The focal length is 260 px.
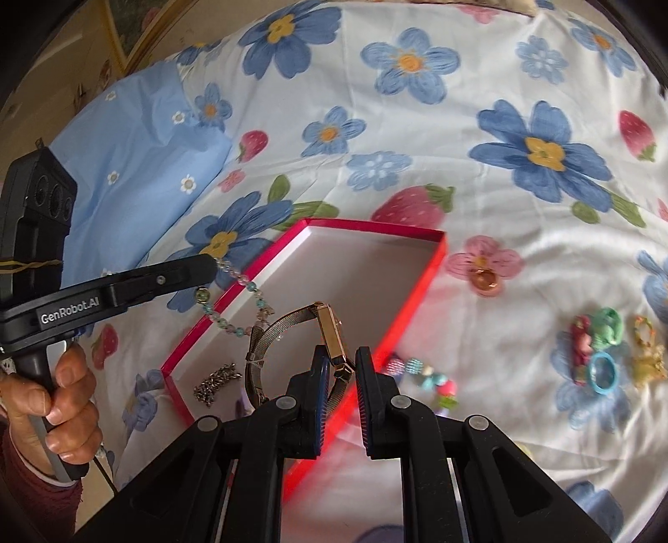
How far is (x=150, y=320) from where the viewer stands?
13.53 inches

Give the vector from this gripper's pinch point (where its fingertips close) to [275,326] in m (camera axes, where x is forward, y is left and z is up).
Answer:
(0.015, 0.037, 0.013)

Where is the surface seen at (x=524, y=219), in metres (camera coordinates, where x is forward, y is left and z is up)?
(0.239, -0.219, 0.079)

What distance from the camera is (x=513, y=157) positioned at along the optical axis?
31.9cm

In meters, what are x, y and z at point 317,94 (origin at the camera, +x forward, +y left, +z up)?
(0.438, 0.044, 0.410)

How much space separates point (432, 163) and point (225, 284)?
0.369 m

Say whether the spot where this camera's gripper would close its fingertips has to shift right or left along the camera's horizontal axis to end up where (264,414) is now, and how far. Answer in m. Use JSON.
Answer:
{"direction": "left", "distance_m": 0.025}

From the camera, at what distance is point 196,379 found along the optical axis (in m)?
0.250

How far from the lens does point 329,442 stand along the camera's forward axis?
0.522 ft

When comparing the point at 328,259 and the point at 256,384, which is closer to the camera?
the point at 256,384

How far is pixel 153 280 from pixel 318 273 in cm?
20.6

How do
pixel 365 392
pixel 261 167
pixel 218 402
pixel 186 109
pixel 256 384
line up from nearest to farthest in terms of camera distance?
pixel 365 392 < pixel 256 384 < pixel 218 402 < pixel 261 167 < pixel 186 109

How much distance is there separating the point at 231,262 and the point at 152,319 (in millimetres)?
171

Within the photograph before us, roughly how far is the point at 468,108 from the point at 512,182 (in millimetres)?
186

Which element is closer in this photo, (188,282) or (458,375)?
(188,282)

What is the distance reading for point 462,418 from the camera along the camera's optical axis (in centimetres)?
14.8

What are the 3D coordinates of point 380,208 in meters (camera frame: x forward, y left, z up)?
(0.359, -0.061, 0.113)

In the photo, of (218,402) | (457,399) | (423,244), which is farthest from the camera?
(423,244)

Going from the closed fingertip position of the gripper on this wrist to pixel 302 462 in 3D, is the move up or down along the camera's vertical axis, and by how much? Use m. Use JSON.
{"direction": "down", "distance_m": 0.076}

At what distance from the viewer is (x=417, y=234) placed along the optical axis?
0.265 meters

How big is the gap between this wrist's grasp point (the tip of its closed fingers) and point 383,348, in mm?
61

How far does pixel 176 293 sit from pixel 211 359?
17.8 cm

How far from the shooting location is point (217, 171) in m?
0.614

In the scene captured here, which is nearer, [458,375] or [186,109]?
[458,375]

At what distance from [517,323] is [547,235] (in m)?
0.124

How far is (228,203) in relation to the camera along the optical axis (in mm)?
508

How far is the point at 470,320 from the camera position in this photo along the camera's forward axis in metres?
0.200
